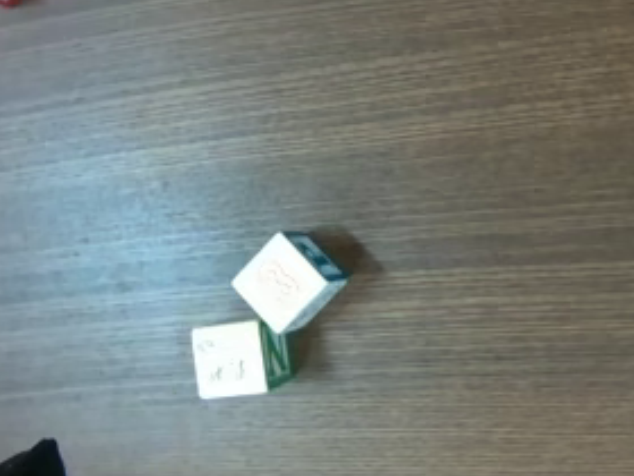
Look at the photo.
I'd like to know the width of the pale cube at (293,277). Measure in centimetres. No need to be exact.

4 cm

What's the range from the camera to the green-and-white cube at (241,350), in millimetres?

297 mm

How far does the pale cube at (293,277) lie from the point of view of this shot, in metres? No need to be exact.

0.29 m

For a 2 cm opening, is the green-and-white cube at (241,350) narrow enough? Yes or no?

no

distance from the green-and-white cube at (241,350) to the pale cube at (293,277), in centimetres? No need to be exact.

4 cm

